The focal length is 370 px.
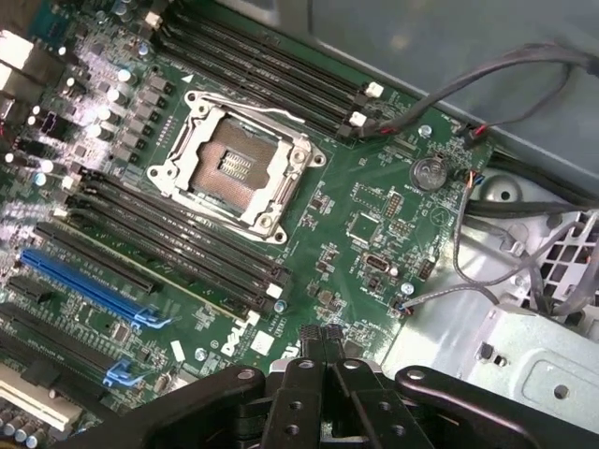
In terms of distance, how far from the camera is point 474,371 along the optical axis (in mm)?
156

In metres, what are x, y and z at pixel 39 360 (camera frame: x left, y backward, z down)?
(0.167, -0.235, 0.085)

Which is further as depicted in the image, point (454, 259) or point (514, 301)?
point (514, 301)

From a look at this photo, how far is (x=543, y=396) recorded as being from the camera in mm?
153

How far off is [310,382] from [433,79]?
186mm

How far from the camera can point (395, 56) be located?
0.208 metres

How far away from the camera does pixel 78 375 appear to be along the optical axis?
0.808 feet

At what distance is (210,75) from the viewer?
240 millimetres

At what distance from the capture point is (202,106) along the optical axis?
0.786 ft

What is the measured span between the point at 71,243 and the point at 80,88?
0.342ft

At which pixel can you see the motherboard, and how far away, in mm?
(375, 196), 238 mm

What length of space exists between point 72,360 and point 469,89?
303mm

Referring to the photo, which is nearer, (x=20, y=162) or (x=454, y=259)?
(x=454, y=259)

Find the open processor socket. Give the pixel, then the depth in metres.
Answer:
[235, 167], 0.242 metres

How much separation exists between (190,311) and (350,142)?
0.153 meters

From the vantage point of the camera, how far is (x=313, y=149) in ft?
0.781

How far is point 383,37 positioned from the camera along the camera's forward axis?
197 mm

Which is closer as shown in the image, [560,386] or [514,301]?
[560,386]

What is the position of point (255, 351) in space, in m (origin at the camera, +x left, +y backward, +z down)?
(0.028, -0.242, 0.080)
